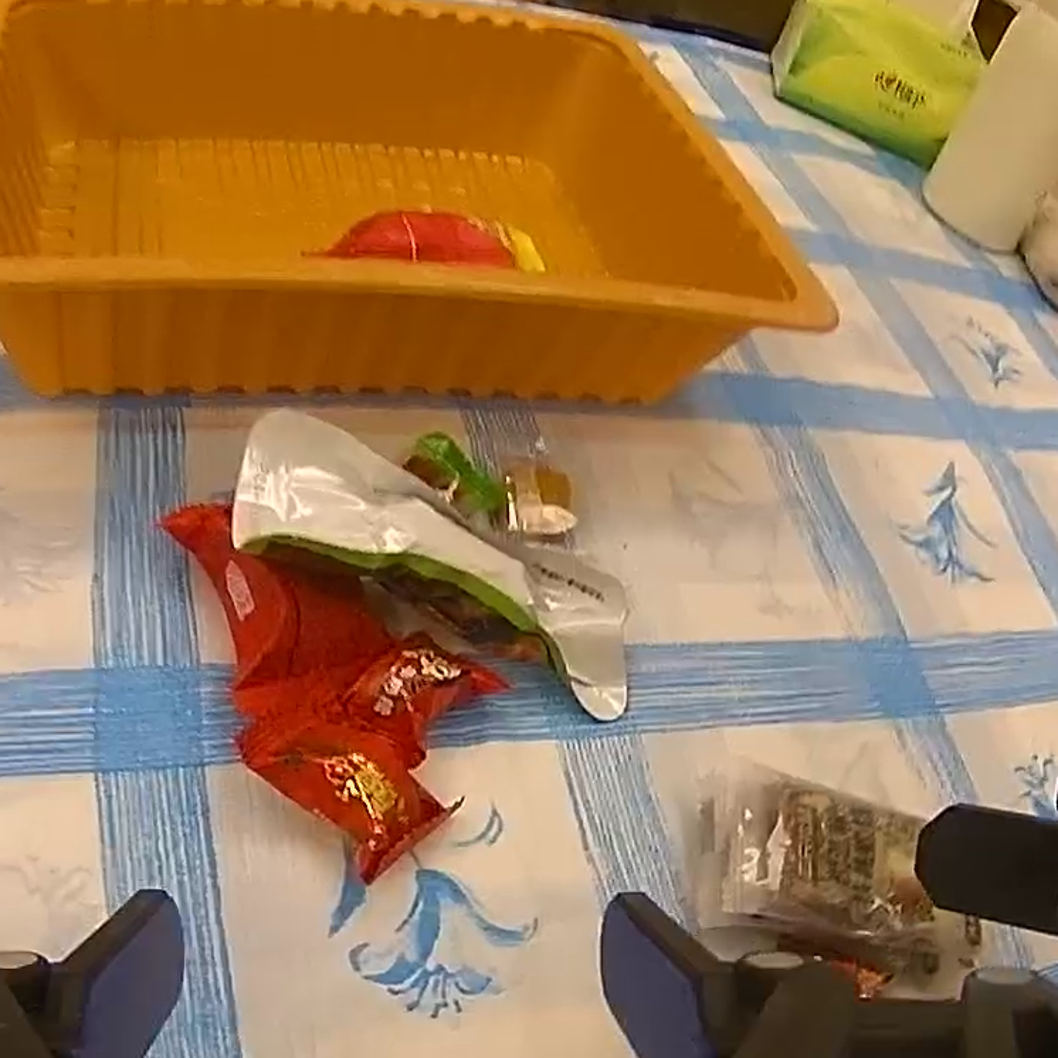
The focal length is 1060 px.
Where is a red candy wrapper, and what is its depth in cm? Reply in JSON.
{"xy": [339, 770], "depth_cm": 23.3}
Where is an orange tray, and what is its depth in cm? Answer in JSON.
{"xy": [142, 162], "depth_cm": 38.5}
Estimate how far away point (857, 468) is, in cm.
36.3
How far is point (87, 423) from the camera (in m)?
0.30
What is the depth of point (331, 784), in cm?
23.2
